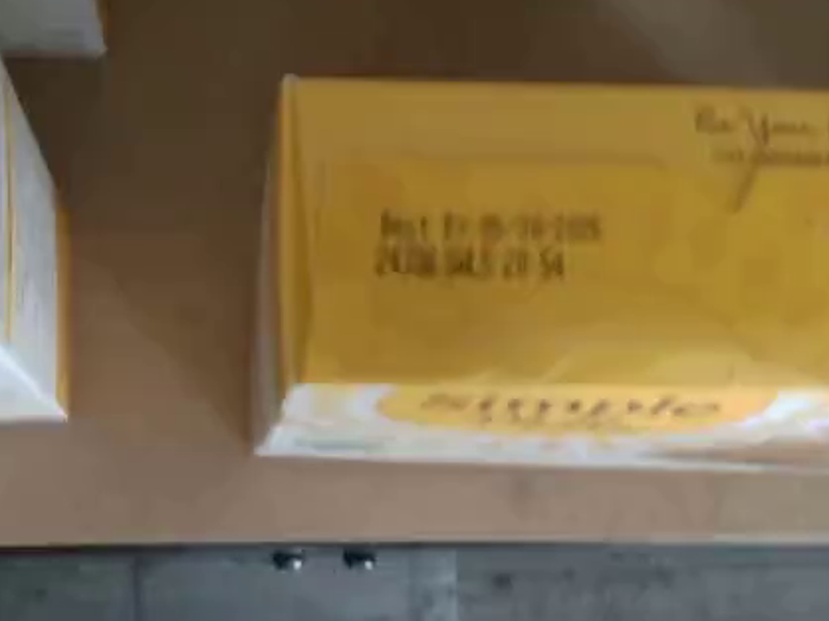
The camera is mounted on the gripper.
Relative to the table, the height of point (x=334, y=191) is 135 millimetres.
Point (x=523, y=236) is 134 millimetres above the table.
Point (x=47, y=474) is 0 millimetres above the table.
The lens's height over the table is 293 millimetres.
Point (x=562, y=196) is 133 millimetres above the table.
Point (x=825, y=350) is 132 millimetres above the table.
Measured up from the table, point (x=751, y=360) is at 132 millimetres.
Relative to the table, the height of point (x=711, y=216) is 132 millimetres.
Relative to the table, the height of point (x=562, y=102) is 132 millimetres.
